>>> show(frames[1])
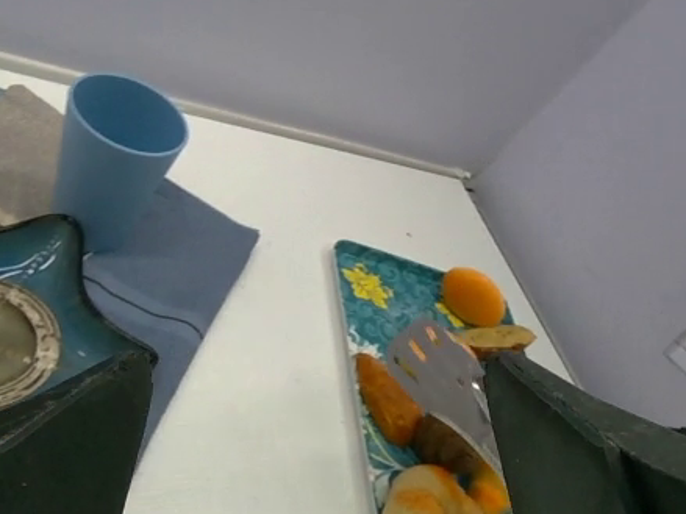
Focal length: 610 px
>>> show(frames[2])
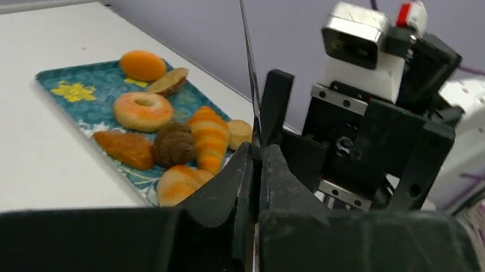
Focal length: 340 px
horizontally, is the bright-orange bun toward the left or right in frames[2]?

left

